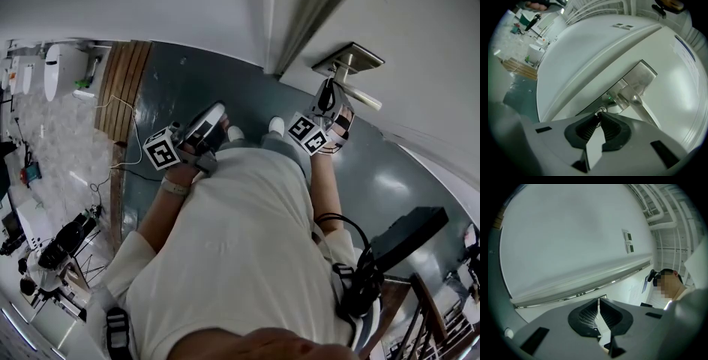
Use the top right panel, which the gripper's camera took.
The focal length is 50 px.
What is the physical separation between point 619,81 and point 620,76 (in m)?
0.018

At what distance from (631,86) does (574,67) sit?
0.958ft

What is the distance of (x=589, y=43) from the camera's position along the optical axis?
302 millimetres

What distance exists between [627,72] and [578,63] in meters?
0.254

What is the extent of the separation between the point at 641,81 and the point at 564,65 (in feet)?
1.485

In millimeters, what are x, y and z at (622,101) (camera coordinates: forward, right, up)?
(126, 62, -38)

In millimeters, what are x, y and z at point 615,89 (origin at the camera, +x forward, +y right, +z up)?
(138, 46, -8)

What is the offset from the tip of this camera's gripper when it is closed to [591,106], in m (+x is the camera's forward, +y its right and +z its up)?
(0.041, -0.014, -0.006)

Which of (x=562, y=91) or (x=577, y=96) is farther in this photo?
(x=562, y=91)

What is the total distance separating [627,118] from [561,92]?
29.9 cm

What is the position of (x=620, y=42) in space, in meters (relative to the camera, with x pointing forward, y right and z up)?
(0.193, 0.103, 0.207)

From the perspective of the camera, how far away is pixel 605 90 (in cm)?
14.6

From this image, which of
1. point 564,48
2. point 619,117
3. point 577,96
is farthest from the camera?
point 564,48

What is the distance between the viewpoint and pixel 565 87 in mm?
236

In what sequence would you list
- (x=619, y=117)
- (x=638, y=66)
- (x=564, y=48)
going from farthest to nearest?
(x=564, y=48) > (x=638, y=66) > (x=619, y=117)

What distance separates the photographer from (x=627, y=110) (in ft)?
0.398

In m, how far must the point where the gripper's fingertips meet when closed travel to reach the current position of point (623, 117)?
0.059

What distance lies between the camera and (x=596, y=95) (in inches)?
5.92

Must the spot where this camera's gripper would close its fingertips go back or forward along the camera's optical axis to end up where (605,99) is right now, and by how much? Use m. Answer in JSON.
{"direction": "forward", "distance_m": 0.034}

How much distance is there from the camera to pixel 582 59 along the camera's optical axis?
26.7cm

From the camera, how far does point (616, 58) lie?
0.178m

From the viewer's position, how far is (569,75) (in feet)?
0.884

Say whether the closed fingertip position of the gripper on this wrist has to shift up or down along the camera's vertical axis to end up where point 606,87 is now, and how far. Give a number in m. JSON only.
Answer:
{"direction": "up", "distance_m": 0.051}

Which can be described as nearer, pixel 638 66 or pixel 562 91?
pixel 638 66

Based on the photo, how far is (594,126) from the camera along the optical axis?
0.096 meters

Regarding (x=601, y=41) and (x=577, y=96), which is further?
(x=601, y=41)

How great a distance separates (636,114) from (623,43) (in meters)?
0.284
